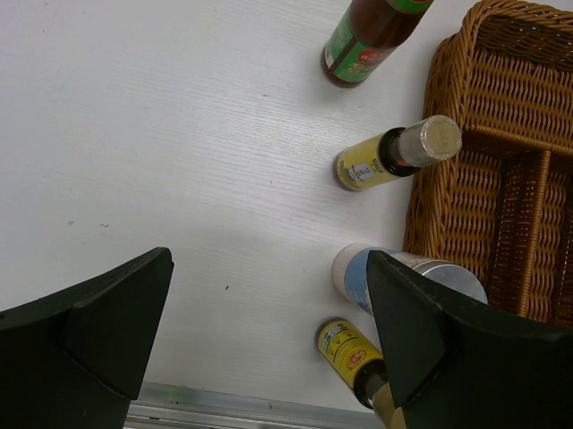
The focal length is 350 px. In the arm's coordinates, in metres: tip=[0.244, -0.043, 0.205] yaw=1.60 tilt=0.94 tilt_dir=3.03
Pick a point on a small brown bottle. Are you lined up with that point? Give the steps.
Small brown bottle: at (374, 27)
Spot straight below the gripper: (238, 242)
Offset right in the picture ≈ 0.092 m
Offset up in the picture ≈ 0.159 m
Picture right, in the arm's axes = (cos(yaw), sin(yaw)) = (cos(1.60), sin(1.60)) = (-0.029, 1.000)
Picture up, in the arm's axes = (-sin(yaw), cos(yaw)) = (-1.000, -0.029)
Move = offset right × picture right + offset up × picture up = 0.092 × (-0.029, 1.000) + 0.159 × (-1.000, -0.029) = (-0.162, 0.087) m
Target = tip + move = (0.244, -0.043) + (-0.162, 0.087) = (0.082, 0.044) m
Distance to move = √((-0.162)² + 0.087²) = 0.184 m
Lined up (within 0.02 m)? 0.184 ≥ 0.02, so no
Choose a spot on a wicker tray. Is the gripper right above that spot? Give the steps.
Wicker tray: at (490, 210)
Spot straight below the gripper: (238, 242)
Offset right in the picture ≈ 0.269 m
Offset up in the picture ≈ 0.033 m
Picture right, in the arm's axes = (cos(yaw), sin(yaw)) = (cos(1.60), sin(1.60)) = (-0.029, 1.000)
Picture up, in the arm's axes = (-sin(yaw), cos(yaw)) = (-1.000, -0.029)
Move = offset right × picture right + offset up × picture up = 0.269 × (-0.029, 1.000) + 0.033 × (-1.000, -0.029) = (-0.041, 0.268) m
Target = tip + move = (0.244, -0.043) + (-0.041, 0.268) = (0.203, 0.225) m
Distance to move = √((-0.041)² + 0.268²) = 0.271 m
Lined up (within 0.02 m)? 0.271 ≥ 0.02, so no
